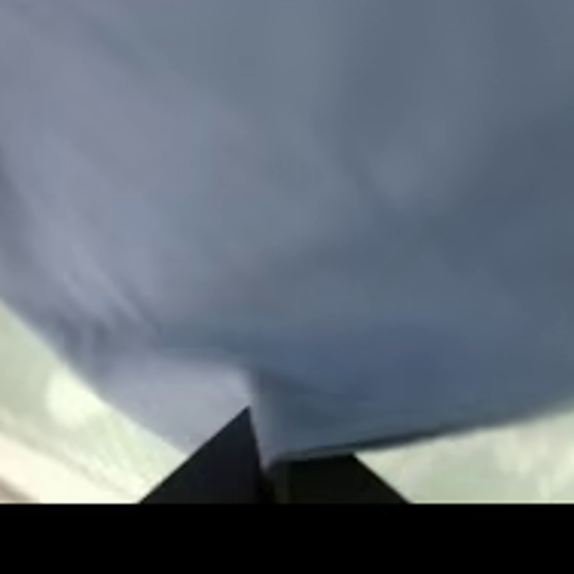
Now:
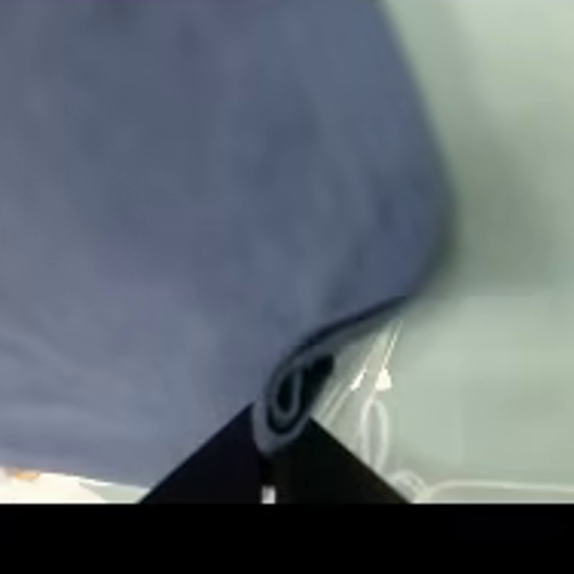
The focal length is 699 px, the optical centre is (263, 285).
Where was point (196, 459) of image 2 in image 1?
on the gripper
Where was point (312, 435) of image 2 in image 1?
on the gripper
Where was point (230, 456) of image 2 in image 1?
on the gripper
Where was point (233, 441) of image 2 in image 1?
on the gripper
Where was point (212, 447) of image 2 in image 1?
on the gripper
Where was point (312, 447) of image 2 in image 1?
on the gripper
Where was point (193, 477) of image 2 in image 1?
on the gripper
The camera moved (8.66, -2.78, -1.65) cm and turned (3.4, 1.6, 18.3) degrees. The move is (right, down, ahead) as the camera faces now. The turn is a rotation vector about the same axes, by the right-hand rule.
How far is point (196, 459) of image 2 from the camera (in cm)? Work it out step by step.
In image 1: it moves with the camera, so can't triangulate
Depth by eye ≈ 15.0 cm
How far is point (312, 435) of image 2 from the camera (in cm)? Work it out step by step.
In image 1: it moves with the camera, so can't triangulate
Depth by eye ≈ 16.6 cm
